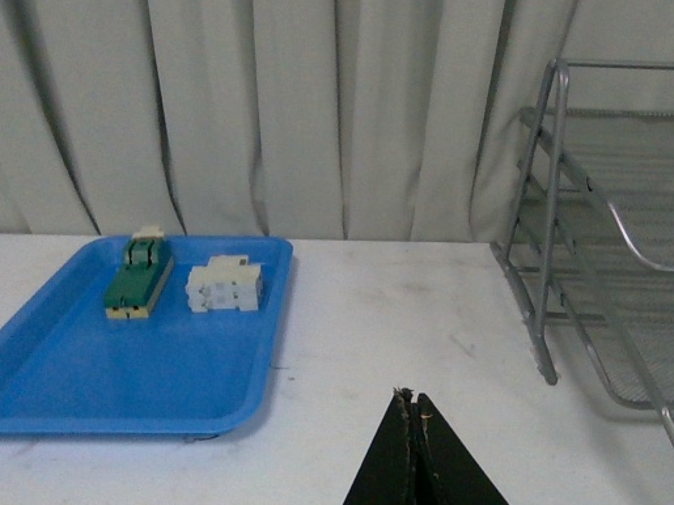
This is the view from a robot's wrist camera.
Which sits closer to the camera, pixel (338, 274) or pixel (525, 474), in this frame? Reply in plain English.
Looking at pixel (338, 274) and pixel (525, 474), what sits nearer the lens is pixel (525, 474).
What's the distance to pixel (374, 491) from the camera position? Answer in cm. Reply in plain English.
From the viewpoint of this photo, pixel (374, 491) is 7.0 cm away.
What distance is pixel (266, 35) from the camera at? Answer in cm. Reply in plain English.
From the viewpoint of this photo, pixel (266, 35) is 59.4 cm away.
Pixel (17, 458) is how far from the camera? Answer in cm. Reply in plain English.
Looking through the camera, pixel (17, 458) is about 41.9 cm away.
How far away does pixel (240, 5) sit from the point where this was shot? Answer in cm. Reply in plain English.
The distance from the camera to pixel (240, 5) comes out to 58.5 cm.
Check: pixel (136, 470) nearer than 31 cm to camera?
No
